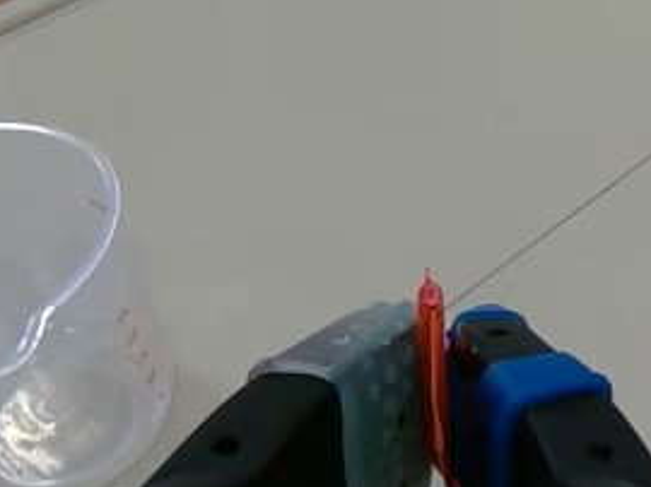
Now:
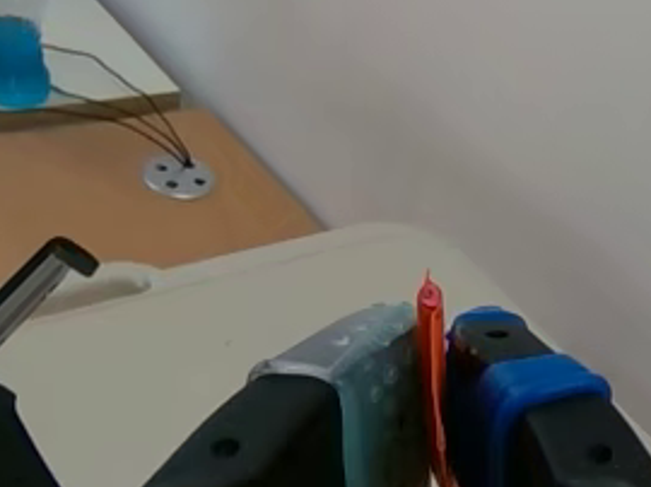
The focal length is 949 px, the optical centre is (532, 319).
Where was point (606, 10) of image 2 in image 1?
out of view
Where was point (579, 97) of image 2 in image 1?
out of view
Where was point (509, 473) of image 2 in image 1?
on the gripper
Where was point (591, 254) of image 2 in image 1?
out of view
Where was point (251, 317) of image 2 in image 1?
out of view
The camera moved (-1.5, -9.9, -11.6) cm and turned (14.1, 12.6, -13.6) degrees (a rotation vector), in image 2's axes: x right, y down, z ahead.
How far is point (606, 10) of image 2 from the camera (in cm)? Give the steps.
Match in image 1: out of view, so can't triangulate
Depth: about 71.4 cm
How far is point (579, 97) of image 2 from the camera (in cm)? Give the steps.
Match in image 1: out of view, so can't triangulate
Depth: about 75.4 cm
